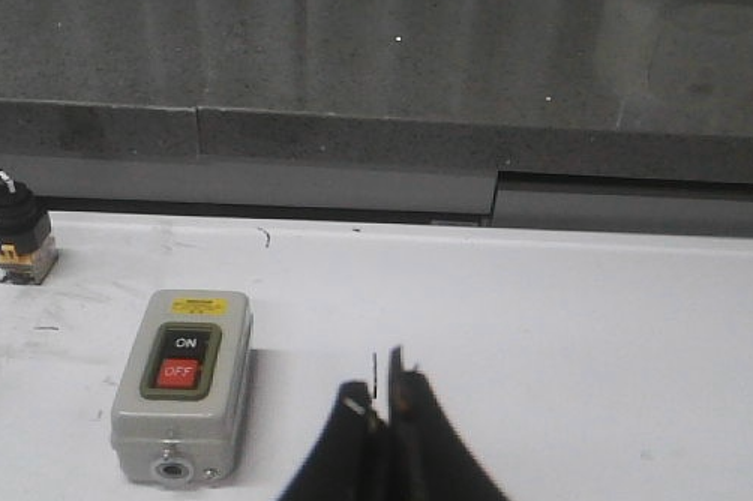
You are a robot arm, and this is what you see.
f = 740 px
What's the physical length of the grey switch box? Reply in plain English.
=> At its longest, the grey switch box measures roughly 106 millimeters.
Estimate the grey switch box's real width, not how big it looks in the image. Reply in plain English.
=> The breadth of the grey switch box is about 64 millimeters.
